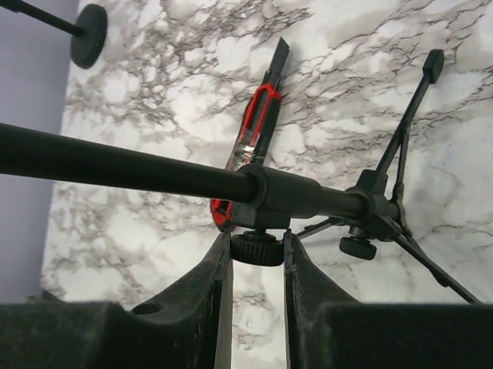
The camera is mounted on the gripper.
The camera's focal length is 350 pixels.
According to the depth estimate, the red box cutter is 32.1 centimeters from the camera.
